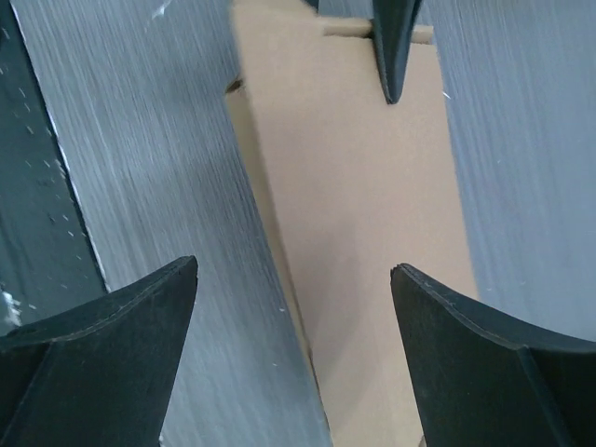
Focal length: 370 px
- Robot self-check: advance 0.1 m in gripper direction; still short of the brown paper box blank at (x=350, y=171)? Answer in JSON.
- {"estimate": false}
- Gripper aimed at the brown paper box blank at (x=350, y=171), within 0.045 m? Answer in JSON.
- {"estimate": true}
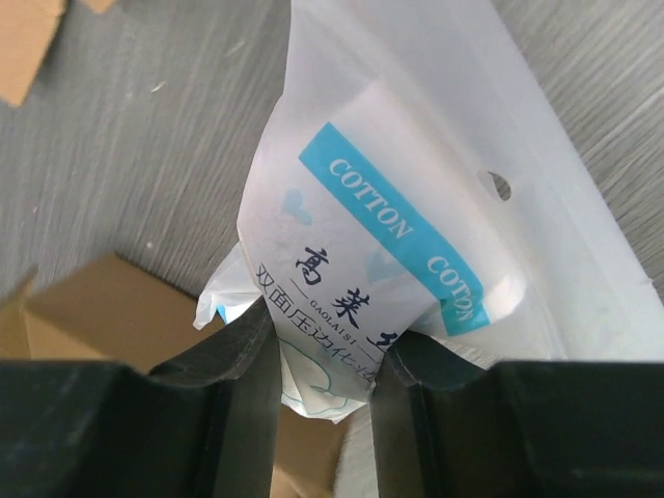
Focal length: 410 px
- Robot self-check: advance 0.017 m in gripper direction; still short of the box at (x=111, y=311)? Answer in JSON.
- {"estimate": true}
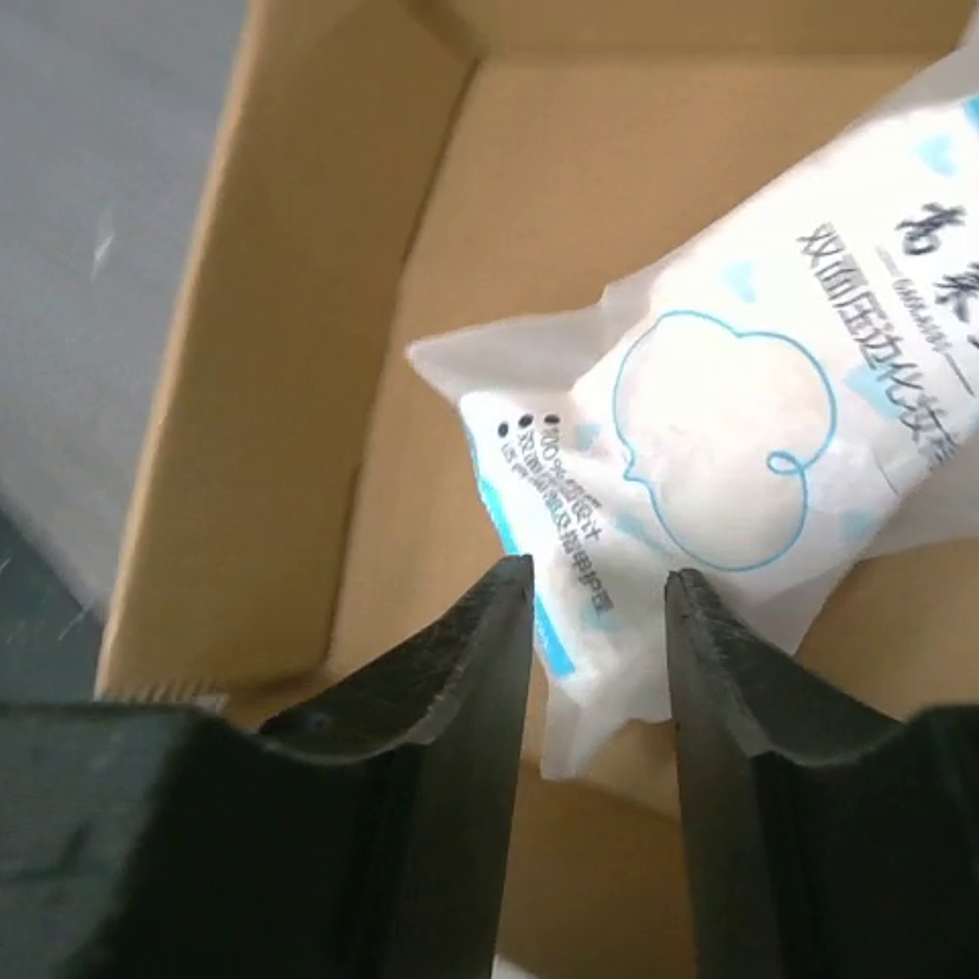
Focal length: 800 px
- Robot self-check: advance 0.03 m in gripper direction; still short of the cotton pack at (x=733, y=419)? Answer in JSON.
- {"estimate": false}
